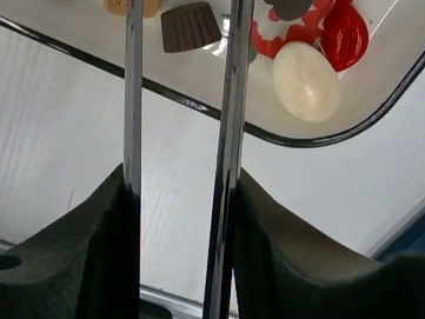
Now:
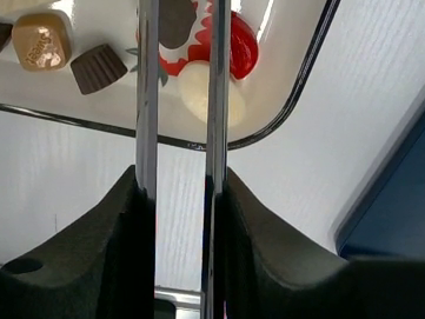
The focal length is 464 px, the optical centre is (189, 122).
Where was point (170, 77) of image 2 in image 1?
[260, 55]
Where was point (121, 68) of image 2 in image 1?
[215, 33]
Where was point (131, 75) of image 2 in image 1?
[221, 43]
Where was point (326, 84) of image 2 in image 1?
[418, 98]
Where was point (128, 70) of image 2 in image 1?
[222, 37]
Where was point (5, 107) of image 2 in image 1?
[67, 50]
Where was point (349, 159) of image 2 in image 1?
[411, 185]
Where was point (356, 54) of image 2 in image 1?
out of view
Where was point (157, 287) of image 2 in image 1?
[159, 292]
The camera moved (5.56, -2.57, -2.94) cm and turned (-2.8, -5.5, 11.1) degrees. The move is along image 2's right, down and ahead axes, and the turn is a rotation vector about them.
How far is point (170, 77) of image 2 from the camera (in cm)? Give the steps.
Same point in image 1: (260, 55)
Lens distortion: small
With the camera's turn undone = (260, 55) rotated by (2.8, 5.5, -11.1) degrees = (290, 13)
Shift in x = 290 − 170 = 120 px
Pixels from centre = 290 − 189 = 101 px
Depth = (focal length × move right − pixels from centre × move ahead) ÷ shift = (464 × 5.56 − 101 × (-2.94)) ÷ 120 = (2579.84 − (-296.94)) ÷ 120 = 2876.78 ÷ 120 = 24.0 cm
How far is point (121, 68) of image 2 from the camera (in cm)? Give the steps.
Same point in image 1: (215, 33)
Lens distortion: small
With the camera's turn undone = (215, 33) rotated by (2.8, 5.5, -11.1) degrees = (240, 1)
Shift in x = 240 − 121 = 119 px
Pixels from centre = 240 − 189 = 51 px
Depth = (focal length × move right − pixels from centre × move ahead) ÷ shift = (464 × 5.56 − 51 × (-2.94)) ÷ 119 = (2579.84 − (-149.94)) ÷ 119 = 2729.78 ÷ 119 = 22.9 cm
